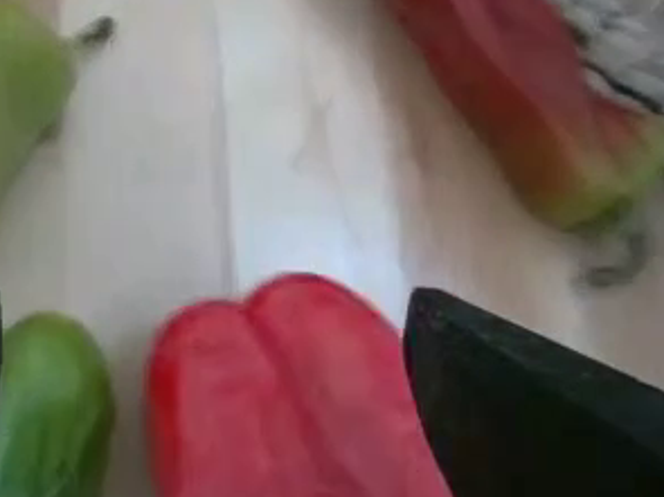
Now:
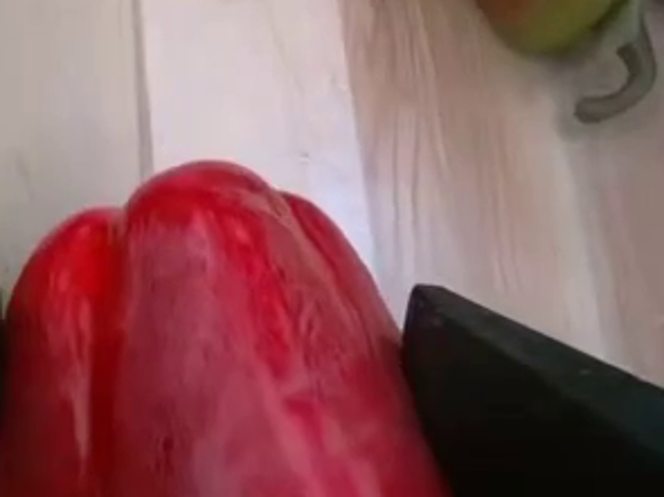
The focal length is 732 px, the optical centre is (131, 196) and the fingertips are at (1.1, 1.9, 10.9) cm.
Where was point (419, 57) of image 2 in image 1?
[458, 222]
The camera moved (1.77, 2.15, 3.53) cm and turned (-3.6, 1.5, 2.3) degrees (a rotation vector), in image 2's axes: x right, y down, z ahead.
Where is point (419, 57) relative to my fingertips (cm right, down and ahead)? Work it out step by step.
Match in image 1: (458, 222)
Lens distortion: small
Corrected for the turn = (458, 222) rotated by (3.6, -1.5, -2.3) degrees = (435, 163)
Disparity in y = 163 - 57 = 106 px
Pixels from centre = 163 - 196 = -33 px
Depth = (focal length * move down - pixels from centre * move ahead) / disparity = (732 * 2.15 - (-33) * 3.53) / 106 = (1573.8 - (-116.49)) / 106 = 1690.29 / 106 = 15.9 cm
Right of the camera = (x - centre x) * depth / focal length = (419 - 131) * 15.9 / 732 = 6.3 cm
Down from the camera = (y - centre y) * depth / focal length = (57 - 196) * 15.9 / 732 = -3.0 cm
Offset = (right, down, depth) - fingertips = (6.3, -3.0, 15.9) - (1.1, 1.9, 10.9) = (5.2, -4.9, 5.0) cm
Would the fingertips close on that exact spot? no
